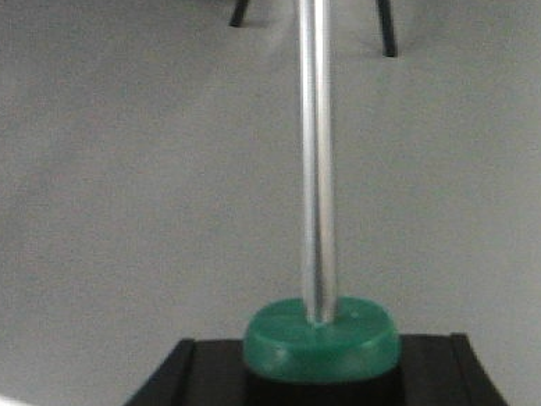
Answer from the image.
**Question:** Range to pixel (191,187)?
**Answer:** 69.5 in

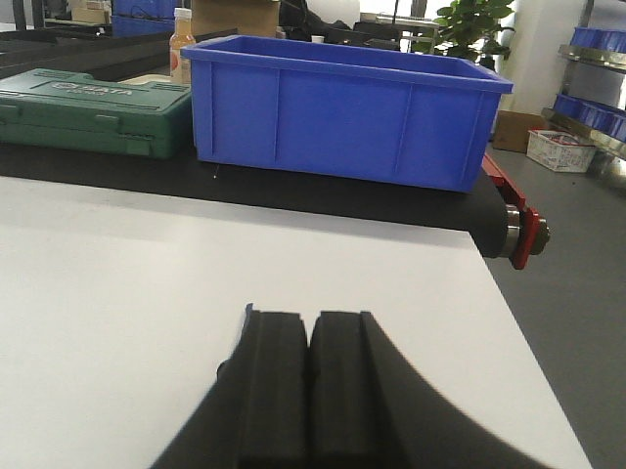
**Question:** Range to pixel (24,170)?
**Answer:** 29.6 in

